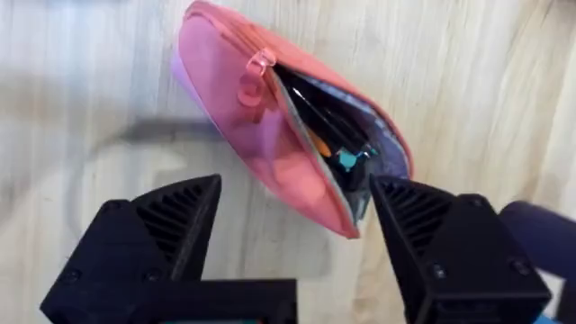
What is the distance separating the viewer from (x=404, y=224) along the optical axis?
163 mm

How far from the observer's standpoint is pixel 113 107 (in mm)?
286

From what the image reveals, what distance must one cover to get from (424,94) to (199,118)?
23.7 centimetres

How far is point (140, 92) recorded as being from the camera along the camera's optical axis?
0.29 m

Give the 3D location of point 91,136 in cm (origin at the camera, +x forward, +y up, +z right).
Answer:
(28.6, 1.8, -17.5)

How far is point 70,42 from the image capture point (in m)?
0.27

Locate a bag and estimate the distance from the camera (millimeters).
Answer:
[286,169], 262 millimeters

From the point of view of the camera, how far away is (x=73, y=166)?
28.7 cm

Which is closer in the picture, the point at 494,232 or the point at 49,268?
the point at 494,232

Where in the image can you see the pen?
(317, 142)

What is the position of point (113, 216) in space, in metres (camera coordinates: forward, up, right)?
(0.157, -0.028, -0.085)

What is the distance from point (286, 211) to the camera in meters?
0.34

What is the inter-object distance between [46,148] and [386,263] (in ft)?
1.18

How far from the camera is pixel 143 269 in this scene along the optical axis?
0.13m

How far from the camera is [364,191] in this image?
31.0 centimetres

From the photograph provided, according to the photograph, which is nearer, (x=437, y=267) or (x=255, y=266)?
(x=437, y=267)

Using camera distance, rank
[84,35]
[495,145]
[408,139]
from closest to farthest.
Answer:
[84,35] < [408,139] < [495,145]

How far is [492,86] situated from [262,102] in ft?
0.95

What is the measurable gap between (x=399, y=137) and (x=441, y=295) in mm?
148
